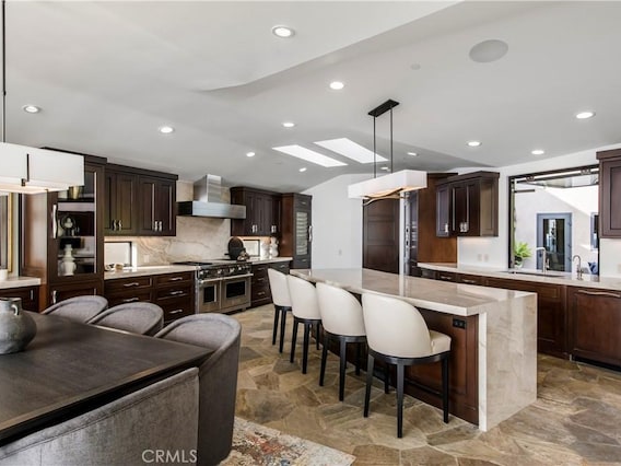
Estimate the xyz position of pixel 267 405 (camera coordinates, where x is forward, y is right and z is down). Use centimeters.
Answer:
(298, -34, 137)

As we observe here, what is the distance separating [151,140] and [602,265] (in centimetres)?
554

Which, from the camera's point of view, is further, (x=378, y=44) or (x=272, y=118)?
(x=272, y=118)

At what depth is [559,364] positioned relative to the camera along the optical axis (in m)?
3.79

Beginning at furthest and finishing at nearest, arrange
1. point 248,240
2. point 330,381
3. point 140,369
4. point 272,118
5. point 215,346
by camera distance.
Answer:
point 248,240 → point 272,118 → point 330,381 → point 215,346 → point 140,369

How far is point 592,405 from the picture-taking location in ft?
9.35

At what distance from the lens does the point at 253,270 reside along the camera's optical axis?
22.4ft

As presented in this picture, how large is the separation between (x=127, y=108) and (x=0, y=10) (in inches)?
65.0

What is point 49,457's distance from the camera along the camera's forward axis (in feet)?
3.53

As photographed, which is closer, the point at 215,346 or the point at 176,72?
the point at 215,346

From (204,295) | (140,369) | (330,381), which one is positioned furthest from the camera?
(204,295)

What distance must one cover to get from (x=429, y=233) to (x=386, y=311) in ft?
13.5

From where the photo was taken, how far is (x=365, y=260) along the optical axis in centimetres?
759

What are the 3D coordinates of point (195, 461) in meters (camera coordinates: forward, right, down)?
(1.46, -0.44, 0.88)

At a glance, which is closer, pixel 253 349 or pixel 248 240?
pixel 253 349

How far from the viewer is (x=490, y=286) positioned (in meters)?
4.65

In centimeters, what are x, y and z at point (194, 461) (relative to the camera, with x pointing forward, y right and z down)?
(145, -45, 88)

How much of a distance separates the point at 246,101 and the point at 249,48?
115 centimetres

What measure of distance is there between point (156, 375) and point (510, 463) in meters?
2.04

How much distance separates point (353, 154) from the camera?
6031 mm

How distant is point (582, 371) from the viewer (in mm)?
3605

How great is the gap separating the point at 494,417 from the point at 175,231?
487 cm

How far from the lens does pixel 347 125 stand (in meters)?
4.19
